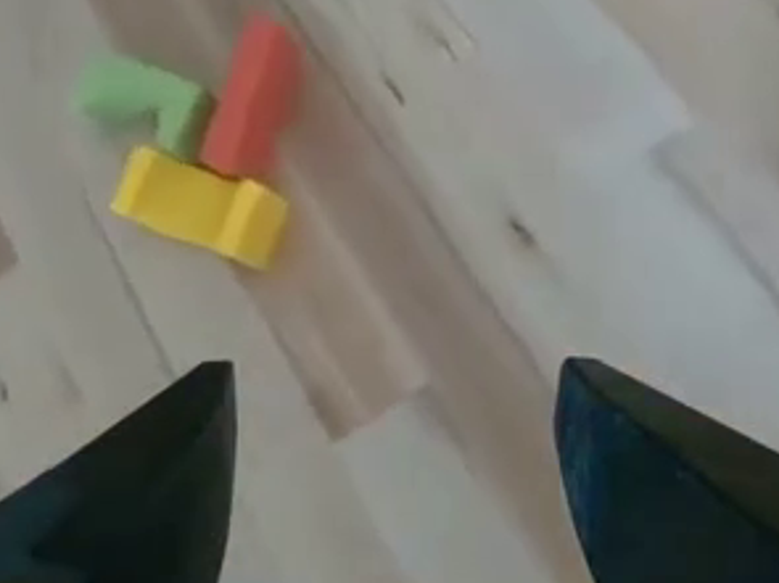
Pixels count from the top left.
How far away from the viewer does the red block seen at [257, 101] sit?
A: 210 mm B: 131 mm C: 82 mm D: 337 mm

D

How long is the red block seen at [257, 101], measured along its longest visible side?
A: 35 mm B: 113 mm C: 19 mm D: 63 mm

D

